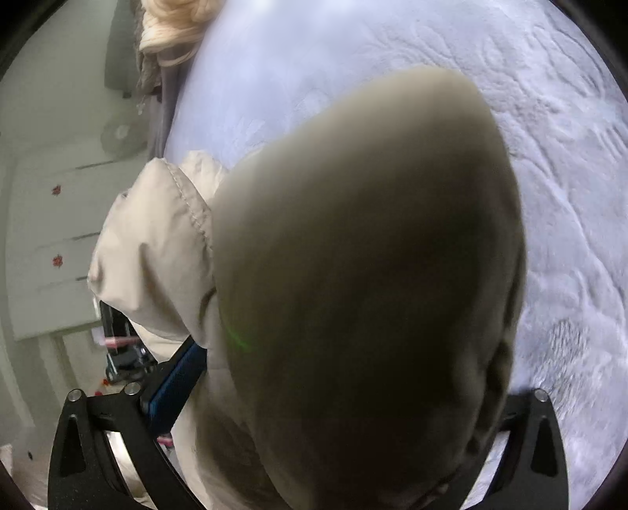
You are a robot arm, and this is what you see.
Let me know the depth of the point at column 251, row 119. 7.4 in
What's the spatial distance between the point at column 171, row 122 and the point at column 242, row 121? 26.1 in
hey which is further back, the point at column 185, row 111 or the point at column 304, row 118 the point at column 185, row 111
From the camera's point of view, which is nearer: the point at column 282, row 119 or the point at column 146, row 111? the point at column 282, row 119
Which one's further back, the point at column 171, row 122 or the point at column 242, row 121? the point at column 171, row 122
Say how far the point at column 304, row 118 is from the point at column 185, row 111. 19.0 in
